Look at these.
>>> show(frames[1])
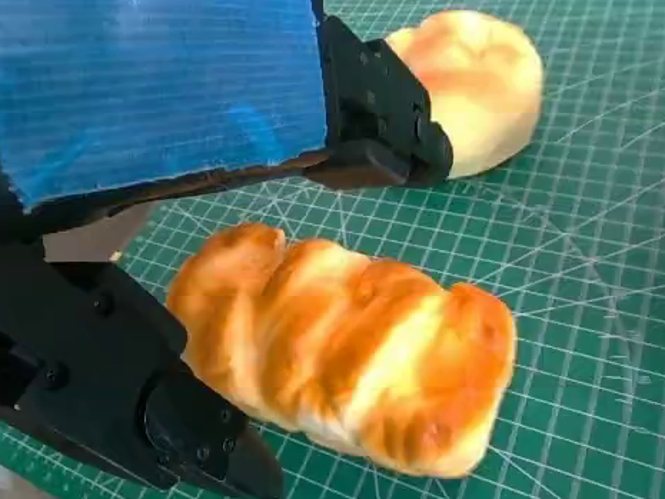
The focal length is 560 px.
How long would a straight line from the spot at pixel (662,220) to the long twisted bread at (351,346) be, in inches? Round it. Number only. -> 5
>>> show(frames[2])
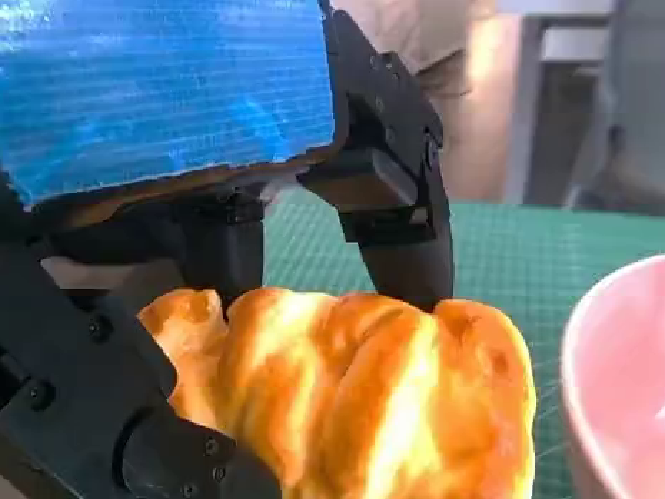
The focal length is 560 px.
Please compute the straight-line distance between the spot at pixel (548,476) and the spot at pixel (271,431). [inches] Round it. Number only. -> 9
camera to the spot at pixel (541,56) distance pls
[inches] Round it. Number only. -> 46
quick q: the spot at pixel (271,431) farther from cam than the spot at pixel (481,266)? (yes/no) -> No.
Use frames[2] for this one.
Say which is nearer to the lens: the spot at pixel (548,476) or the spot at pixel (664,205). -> spot at pixel (548,476)
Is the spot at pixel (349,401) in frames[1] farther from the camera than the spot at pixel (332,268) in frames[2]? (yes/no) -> No.
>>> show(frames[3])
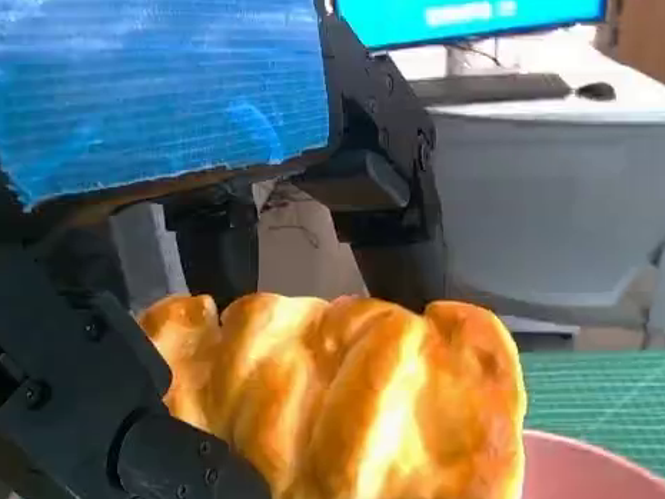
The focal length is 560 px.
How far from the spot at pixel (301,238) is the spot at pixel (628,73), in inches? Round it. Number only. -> 57
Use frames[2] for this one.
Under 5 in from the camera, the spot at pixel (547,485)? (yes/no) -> No.
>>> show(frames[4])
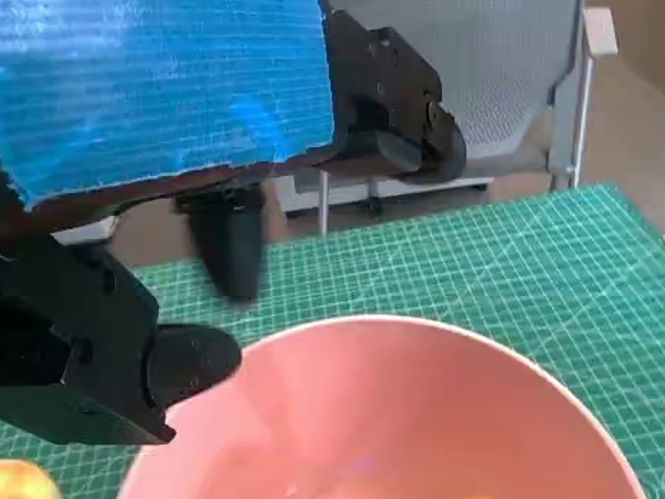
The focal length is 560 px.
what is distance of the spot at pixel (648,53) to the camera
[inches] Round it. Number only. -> 92
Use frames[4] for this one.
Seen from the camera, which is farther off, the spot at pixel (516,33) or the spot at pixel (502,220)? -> spot at pixel (516,33)
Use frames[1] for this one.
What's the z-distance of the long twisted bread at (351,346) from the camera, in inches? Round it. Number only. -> 6
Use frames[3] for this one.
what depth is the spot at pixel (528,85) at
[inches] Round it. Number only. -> 48
